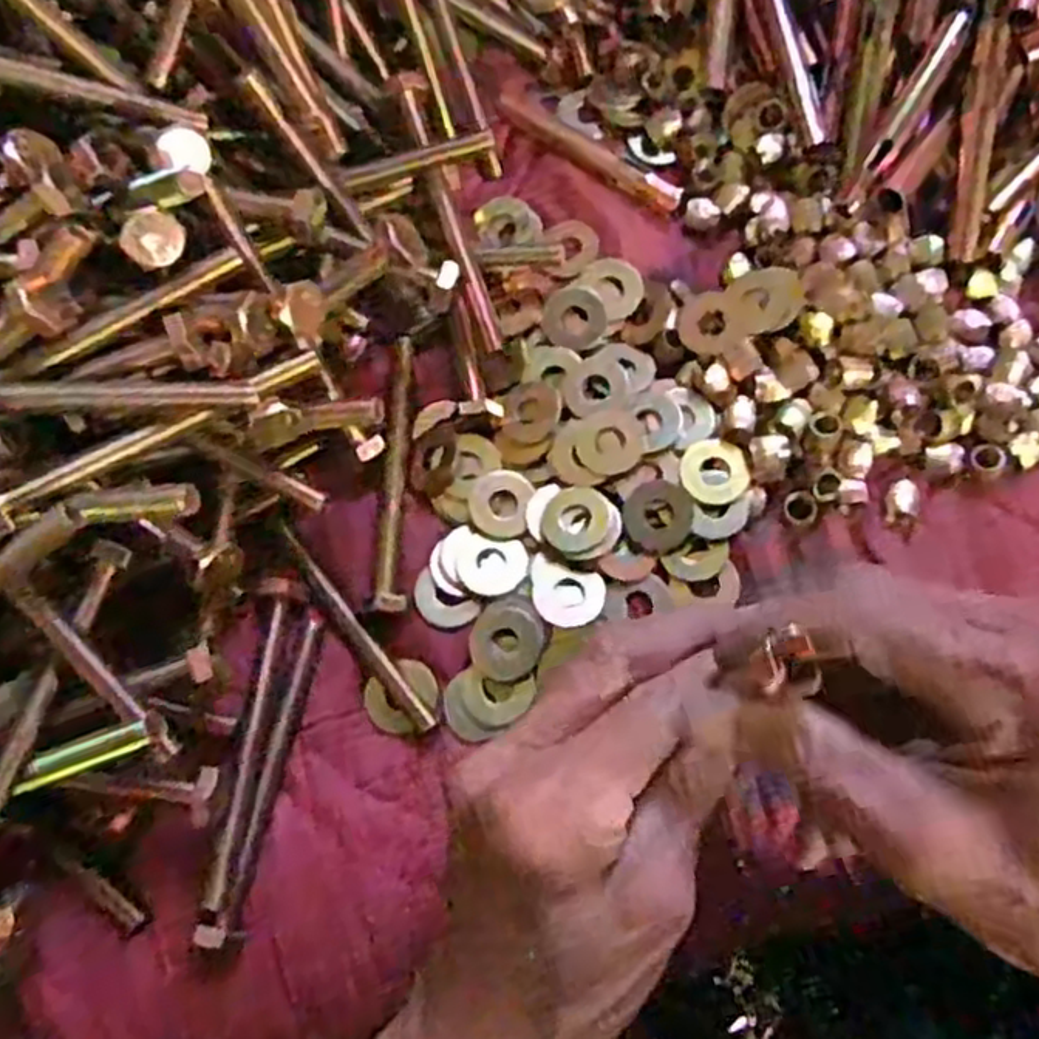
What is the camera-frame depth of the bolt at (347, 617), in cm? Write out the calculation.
Opposite edges: (273, 523), (433, 731)
Physical span across the view ≈ 9.0 cm
Span in pixels = √((433 - 273)² + (731 - 523)²) = 262 px
Focal length ≈ 980 px
Depth = focal length × physical span / span in pixels = 980 × 9.0 / 262 = 33.7 cm
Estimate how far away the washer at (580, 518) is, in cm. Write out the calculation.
Opposite edges: (540, 523), (619, 523)
Physical span across the view ≈ 2.7 cm
Span in pixels = 619 - 540 = 79 px
Depth = focal length × physical span / span in pixels = 980 × 2.7 / 79 = 33.5 cm
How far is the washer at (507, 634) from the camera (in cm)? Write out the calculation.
Opposite edges: (507, 597), (507, 682)
Physical span across the view ≈ 2.9 cm
Span in pixels = 682 - 597 = 85 px
Depth = focal length × physical span / span in pixels = 980 × 2.9 / 85 = 33.4 cm
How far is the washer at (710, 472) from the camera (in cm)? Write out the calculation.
Opposite edges: (678, 472), (750, 472)
Physical span across the view ≈ 2.5 cm
Span in pixels = 750 - 678 = 72 px
Depth = focal length × physical span / span in pixels = 980 × 2.5 / 72 = 34.0 cm
